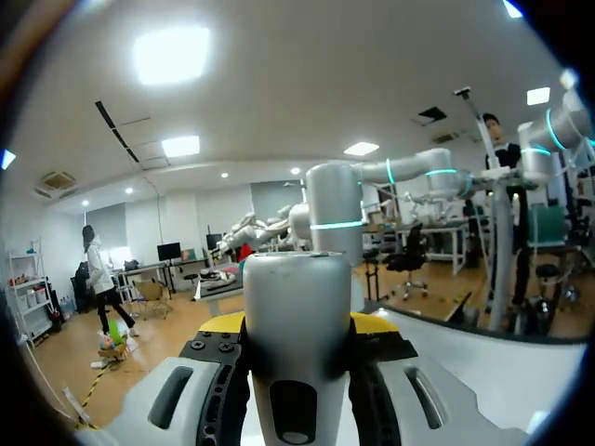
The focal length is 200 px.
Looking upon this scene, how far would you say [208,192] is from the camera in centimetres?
446.8

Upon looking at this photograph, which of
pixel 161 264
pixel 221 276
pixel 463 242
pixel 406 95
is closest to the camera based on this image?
pixel 221 276

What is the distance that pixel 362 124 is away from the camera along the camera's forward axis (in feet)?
9.258

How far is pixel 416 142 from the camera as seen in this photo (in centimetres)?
356.2

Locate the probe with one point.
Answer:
(297,334)

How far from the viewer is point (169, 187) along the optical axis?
373.8 centimetres

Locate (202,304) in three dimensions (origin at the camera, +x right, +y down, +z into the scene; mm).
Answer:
(-1826, 1356, 3083)

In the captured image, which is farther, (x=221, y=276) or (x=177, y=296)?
(x=177, y=296)

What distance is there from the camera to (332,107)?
2.293m

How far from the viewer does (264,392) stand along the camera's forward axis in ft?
0.244

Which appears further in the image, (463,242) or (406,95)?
(463,242)

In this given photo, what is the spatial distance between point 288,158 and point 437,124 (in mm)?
3184

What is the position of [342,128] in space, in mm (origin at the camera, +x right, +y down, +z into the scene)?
(681, -1720, 2977)

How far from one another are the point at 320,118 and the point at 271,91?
3.272ft

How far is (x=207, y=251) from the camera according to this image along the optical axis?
14.120 ft

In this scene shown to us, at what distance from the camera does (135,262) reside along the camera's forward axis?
3.349m

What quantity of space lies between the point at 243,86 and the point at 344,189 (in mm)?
2051

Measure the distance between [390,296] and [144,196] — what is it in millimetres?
5491
